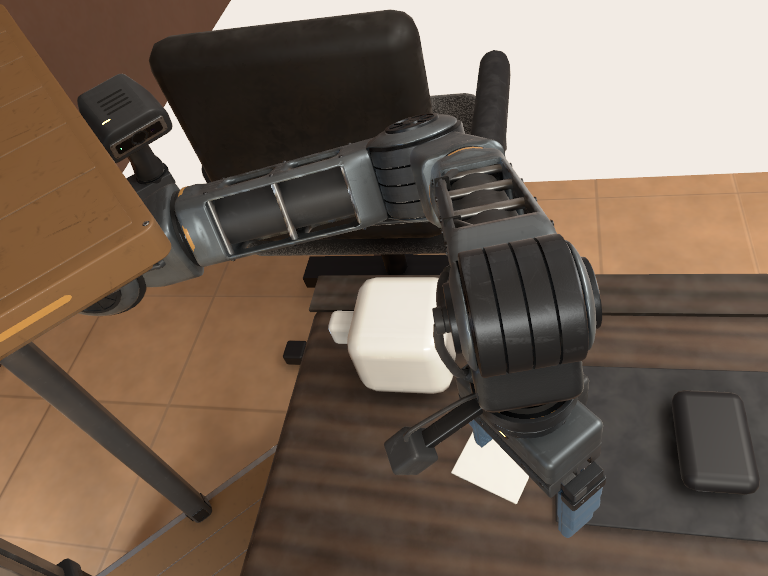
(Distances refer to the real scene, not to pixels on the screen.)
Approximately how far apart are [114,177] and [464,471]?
0.618 meters

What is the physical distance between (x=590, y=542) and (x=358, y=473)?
32.9cm

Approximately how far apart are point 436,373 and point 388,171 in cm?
36.8

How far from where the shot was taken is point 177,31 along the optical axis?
11.002 feet

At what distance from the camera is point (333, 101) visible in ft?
3.859

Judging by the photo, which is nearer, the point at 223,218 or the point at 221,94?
the point at 223,218

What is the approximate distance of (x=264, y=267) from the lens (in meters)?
2.328

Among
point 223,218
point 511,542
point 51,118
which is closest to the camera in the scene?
point 51,118

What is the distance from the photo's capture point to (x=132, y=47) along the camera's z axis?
9.821 ft

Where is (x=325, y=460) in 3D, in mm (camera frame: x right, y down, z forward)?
(-88, 261, 941)

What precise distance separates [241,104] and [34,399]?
150.6 cm

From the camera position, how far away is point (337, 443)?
0.955 metres

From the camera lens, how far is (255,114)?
123.1 cm

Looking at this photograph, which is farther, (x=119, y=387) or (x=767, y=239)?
(x=119, y=387)

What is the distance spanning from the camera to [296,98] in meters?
1.185

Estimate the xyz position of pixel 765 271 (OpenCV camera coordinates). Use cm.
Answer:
(115.0, -5.0, 187.8)

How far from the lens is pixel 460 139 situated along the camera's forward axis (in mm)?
585

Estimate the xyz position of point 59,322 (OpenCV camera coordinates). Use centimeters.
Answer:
(-24.2, 2.6, 46.5)

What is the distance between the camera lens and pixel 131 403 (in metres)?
2.048

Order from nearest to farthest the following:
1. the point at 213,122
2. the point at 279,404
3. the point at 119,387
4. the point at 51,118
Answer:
the point at 51,118 → the point at 213,122 → the point at 279,404 → the point at 119,387

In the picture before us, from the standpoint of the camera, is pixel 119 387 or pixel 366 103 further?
pixel 119 387

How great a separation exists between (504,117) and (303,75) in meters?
0.544

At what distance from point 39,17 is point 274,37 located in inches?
73.55
